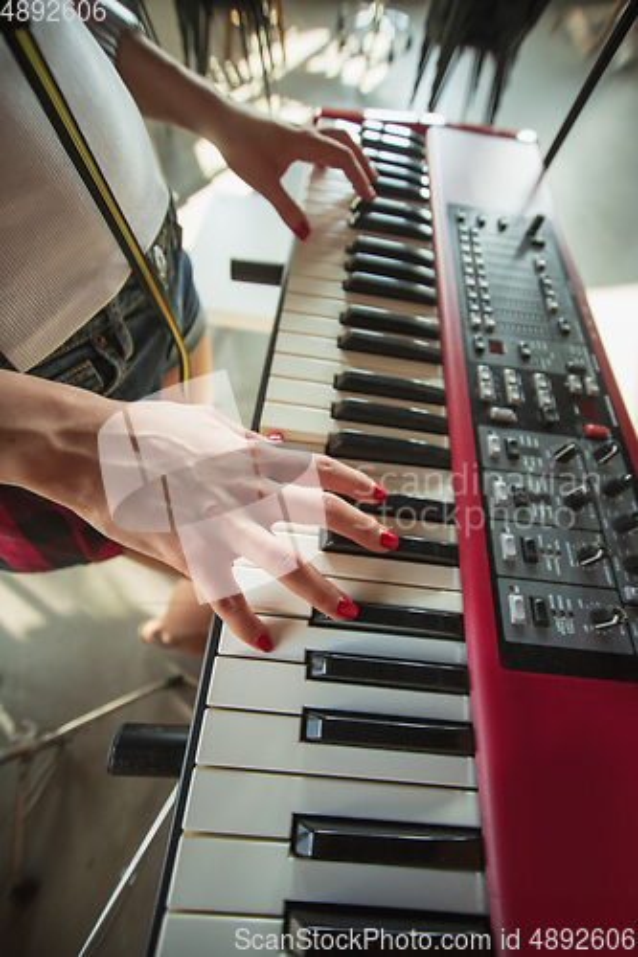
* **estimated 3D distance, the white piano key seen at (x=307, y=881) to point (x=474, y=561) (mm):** 185
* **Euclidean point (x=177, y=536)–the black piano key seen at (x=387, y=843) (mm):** 179
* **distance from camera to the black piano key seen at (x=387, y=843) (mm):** 259
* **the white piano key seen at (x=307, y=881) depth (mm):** 249
